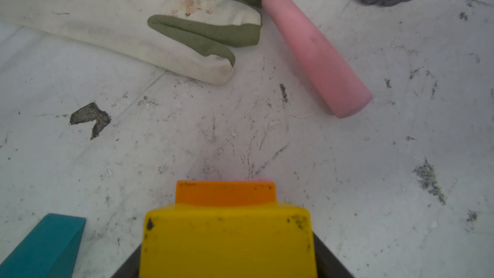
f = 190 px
* **the soiled cream gardening glove at (x=135, y=7) gripper-relative location:** left: 0.079m / up: 0.097m / forward: 0.130m
* **the orange block at (x=197, y=193) gripper-relative location:** left: 0.017m / up: 0.005m / forward: 0.020m
* **the pink handle at (x=347, y=96) gripper-relative location:** right: 0.080m / up: 0.046m / forward: 0.059m
* **the teal block at (x=32, y=276) gripper-relative location:** left: 0.109m / down: 0.032m / back: 0.001m
